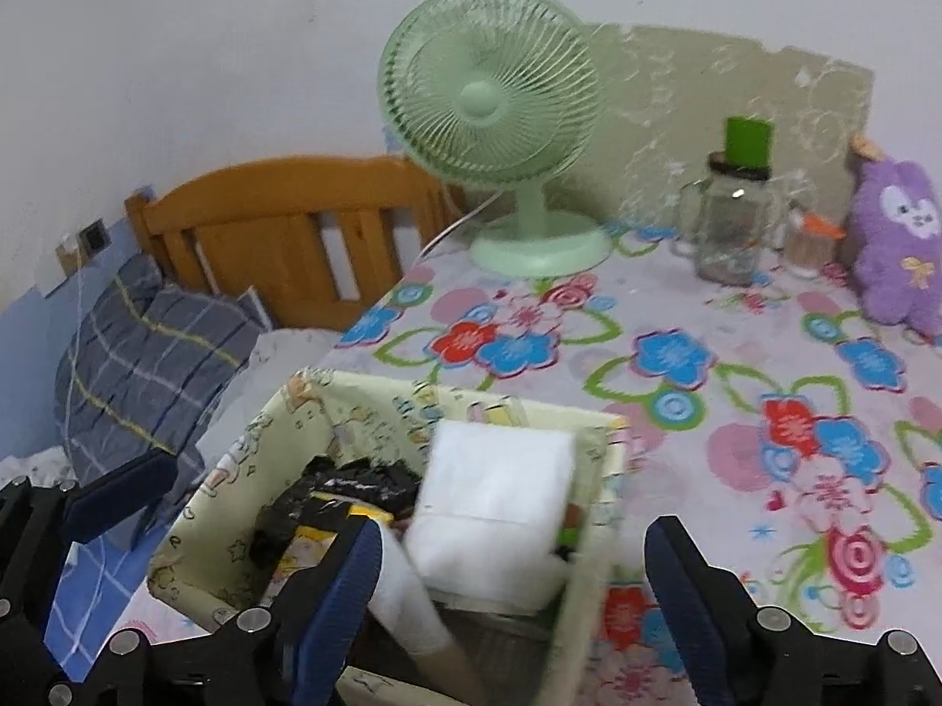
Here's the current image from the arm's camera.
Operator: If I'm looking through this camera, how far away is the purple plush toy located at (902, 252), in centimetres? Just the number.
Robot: 38
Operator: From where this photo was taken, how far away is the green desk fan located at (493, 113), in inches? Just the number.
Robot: 14
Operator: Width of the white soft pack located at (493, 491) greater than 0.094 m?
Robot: Nope
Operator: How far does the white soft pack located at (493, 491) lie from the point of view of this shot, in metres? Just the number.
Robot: 0.20
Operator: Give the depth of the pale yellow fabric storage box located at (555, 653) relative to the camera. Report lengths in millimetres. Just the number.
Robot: 146
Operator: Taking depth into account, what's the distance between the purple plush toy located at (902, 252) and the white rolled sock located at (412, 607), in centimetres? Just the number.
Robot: 58
